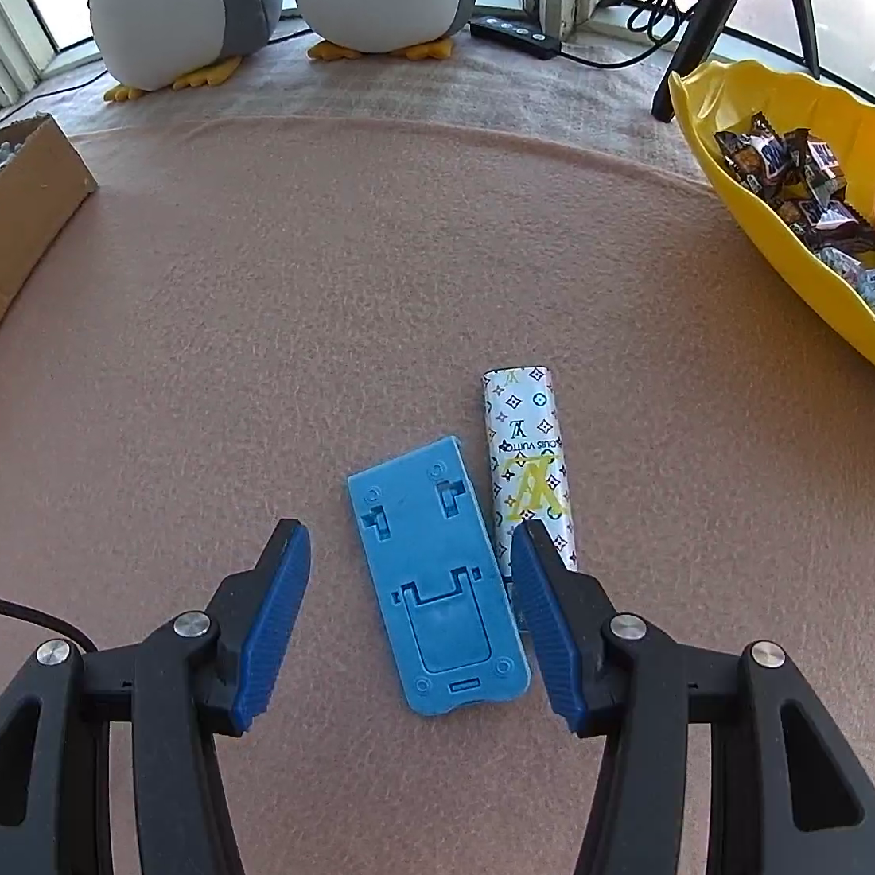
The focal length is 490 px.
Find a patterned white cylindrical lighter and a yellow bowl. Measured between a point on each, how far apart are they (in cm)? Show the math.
Patterned white cylindrical lighter: pixel (523, 428), depth ~ 14.6 cm
Yellow bowl: pixel (713, 98), depth ~ 16.7 cm
Offset across the image ~ 19.1 cm
Depth offset = 16.7 - 14.6 = 2.1 cm
Distance = sqrt(offset across the image**2 + depth offset**2) = sqrt(19.1**2 + 2.1**2) = 19.2 cm
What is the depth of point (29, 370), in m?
0.198
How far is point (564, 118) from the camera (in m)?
0.228
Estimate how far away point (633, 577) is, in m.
0.132
